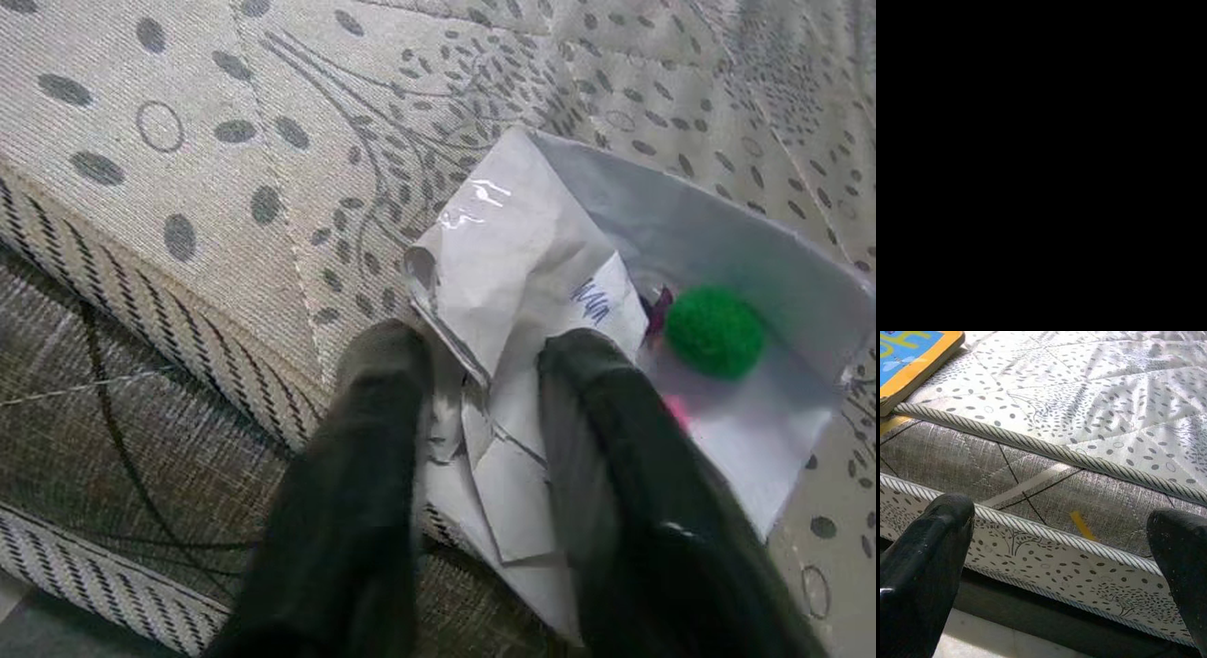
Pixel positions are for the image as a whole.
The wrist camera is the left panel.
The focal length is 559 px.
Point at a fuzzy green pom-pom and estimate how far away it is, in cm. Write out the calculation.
Pixel: (715, 332)
Endpoints: (690, 367), (738, 298)
Apparent span = sqrt((738 - 690)^2 + (367 - 298)^2) = 84 px
Physical span ≈ 1.6 cm
Distance = focal length * physical span / apparent span = 559 * 1.6 / 84 = 10.6 cm
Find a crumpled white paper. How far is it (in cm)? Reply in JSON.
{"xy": [547, 317], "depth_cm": 11.4}
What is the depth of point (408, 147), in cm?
12.3
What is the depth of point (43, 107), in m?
0.093
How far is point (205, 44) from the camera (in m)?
0.112
